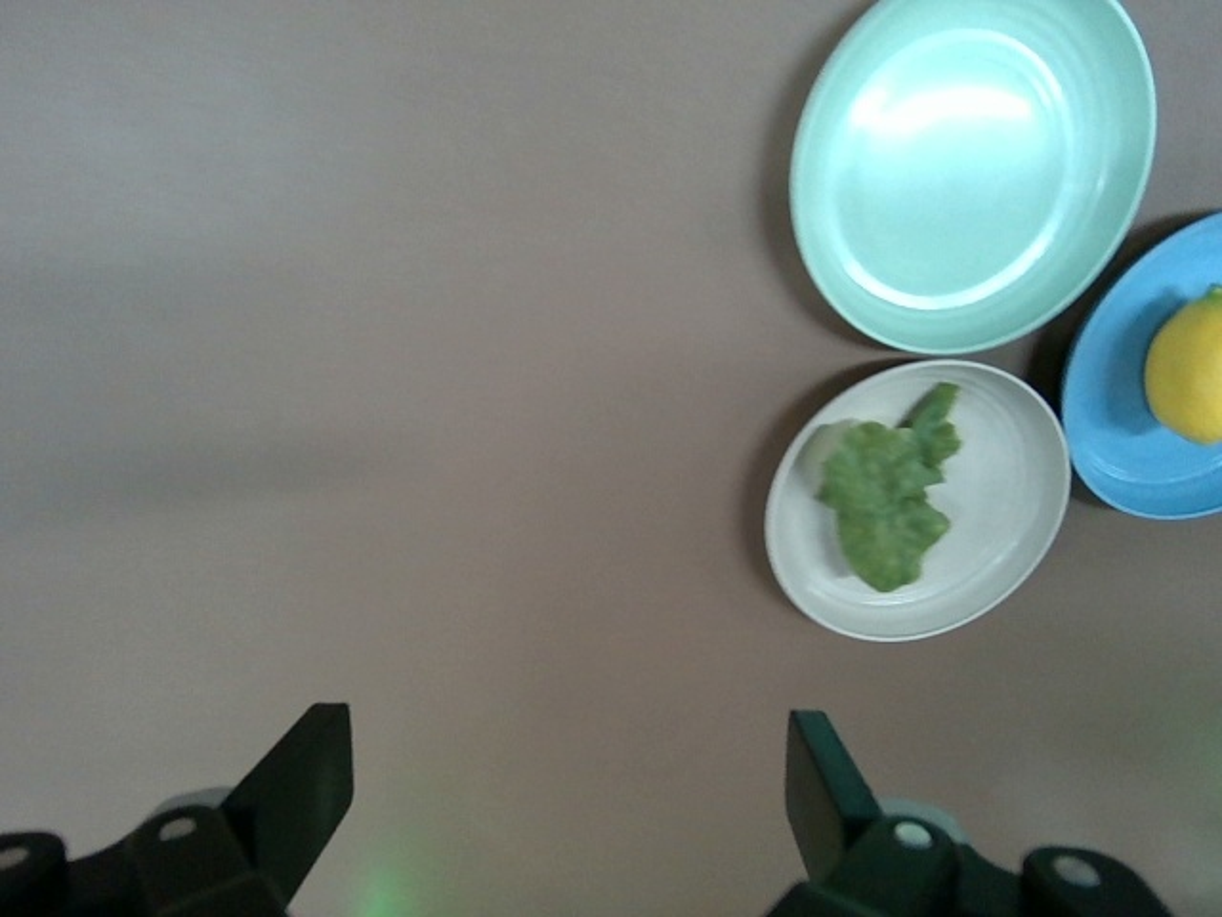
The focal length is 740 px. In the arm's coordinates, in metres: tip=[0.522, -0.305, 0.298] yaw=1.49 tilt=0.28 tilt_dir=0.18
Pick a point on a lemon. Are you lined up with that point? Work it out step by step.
Lemon: pixel (1188, 363)
Going straight down, the gripper lands at: (560, 395)
Error right in the picture ≈ 0.359 m
Error up in the picture ≈ 0.017 m
Picture right, in the arm's axes = (cos(yaw), sin(yaw)) = (cos(1.49), sin(1.49)) = (0.081, 0.997)
Picture up, in the arm's axes = (-sin(yaw), cos(yaw)) = (-0.997, 0.081)
Move = error right × picture right + error up × picture up = 0.359 × (0.081, 0.997) + 0.017 × (-0.997, 0.081) = (0.012, 0.359) m
Target = tip + move = (0.522, -0.305) + (0.012, 0.359) = (0.534, 0.054) m
Distance to move = √(0.012² + 0.359²) = 0.359 m
Lined up (within 0.02 m)? 0.359 ≥ 0.02, so no
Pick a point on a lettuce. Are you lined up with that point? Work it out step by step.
Lettuce: pixel (886, 490)
Going straight down, the gripper lands at: (560, 395)
Error right in the picture ≈ 0.192 m
Error up in the picture ≈ -0.056 m
Picture right, in the arm's axes = (cos(yaw), sin(yaw)) = (cos(1.49), sin(1.49)) = (0.081, 0.997)
Picture up, in the arm's axes = (-sin(yaw), cos(yaw)) = (-0.997, 0.081)
Move = error right × picture right + error up × picture up = 0.192 × (0.081, 0.997) + (-0.056) × (-0.997, 0.081) = (0.071, 0.187) m
Target = tip + move = (0.522, -0.305) + (0.071, 0.187) = (0.593, -0.118) m
Distance to move = √(0.071² + 0.187²) = 0.200 m
Lined up (within 0.02 m)? 0.200 ≥ 0.02, so no
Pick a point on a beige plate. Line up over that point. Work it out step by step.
Beige plate: pixel (1001, 533)
Going straight down, the gripper lands at: (560, 395)
Error right in the picture ≈ 0.291 m
Error up in the picture ≈ -0.106 m
Picture right, in the arm's axes = (cos(yaw), sin(yaw)) = (cos(1.49), sin(1.49)) = (0.081, 0.997)
Picture up, in the arm's axes = (-sin(yaw), cos(yaw)) = (-0.997, 0.081)
Move = error right × picture right + error up × picture up = 0.291 × (0.081, 0.997) + (-0.106) × (-0.997, 0.081) = (0.129, 0.282) m
Target = tip + move = (0.522, -0.305) + (0.129, 0.282) = (0.651, -0.023) m
Distance to move = √(0.129² + 0.282²) = 0.310 m
Lined up already (within 0.02 m)? 0.310 ≥ 0.02, so no
